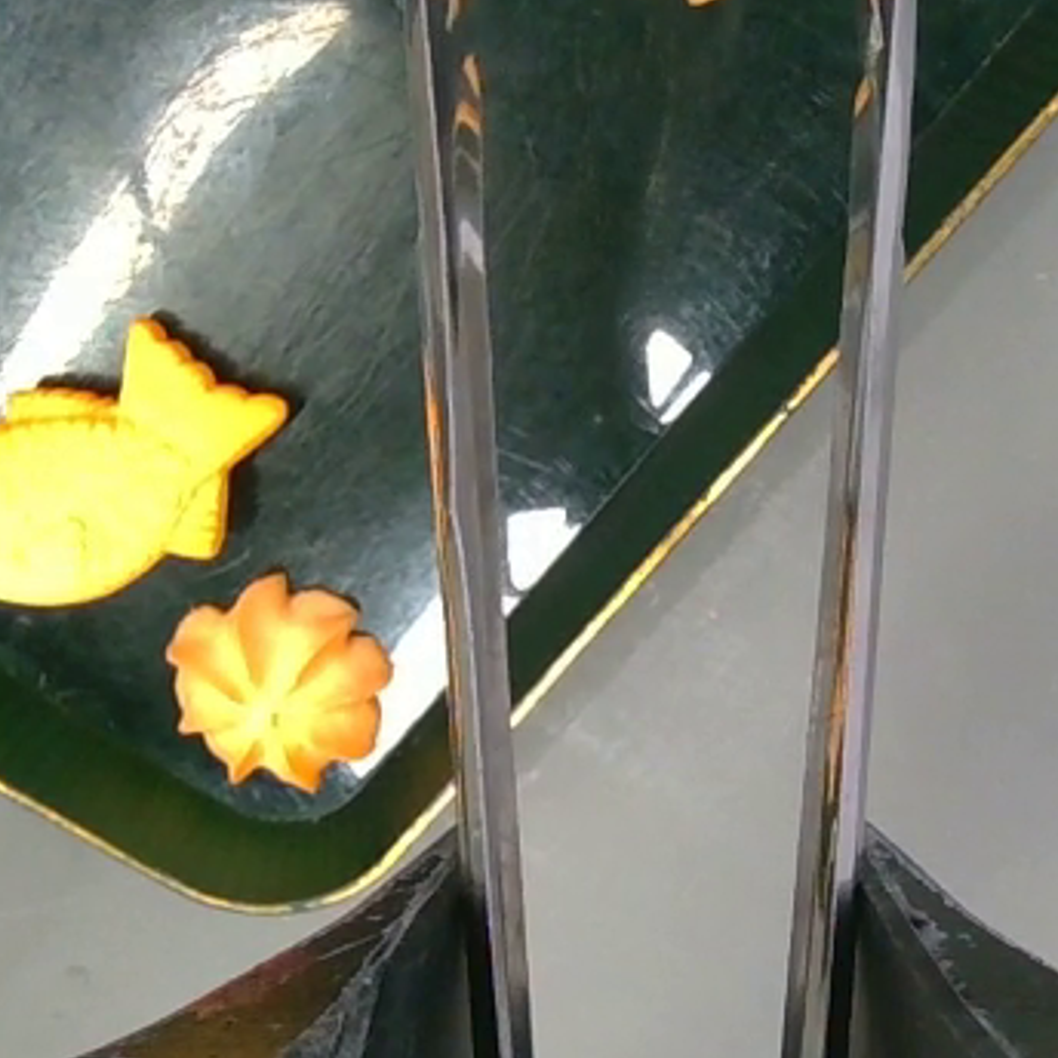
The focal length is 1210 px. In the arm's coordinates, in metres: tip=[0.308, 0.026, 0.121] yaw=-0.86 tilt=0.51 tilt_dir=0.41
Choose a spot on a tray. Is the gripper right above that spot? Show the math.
Tray: pixel (1, 146)
Spot straight below the gripper: (596, 619)
Gap right in the picture ≈ -0.095 m
Gap up in the picture ≈ 0.081 m
Picture right, in the arm's axes = (cos(yaw), sin(yaw)) = (cos(-0.86), sin(-0.86)) = (0.652, -0.758)
Picture up, in the arm's axes = (-sin(yaw), cos(yaw)) = (0.758, 0.652)
Move = gap right × picture right + gap up × picture up = -0.095 × (0.652, -0.758) + 0.081 × (0.758, 0.652) = (-0.001, 0.125) m
New position = tip + move = (0.308, 0.026) + (-0.001, 0.125) = (0.307, 0.151) m
Distance to move = √((-0.001)² + 0.125²) = 0.125 m
Lined up (within 0.02 m)? 0.125 ≥ 0.02, so no
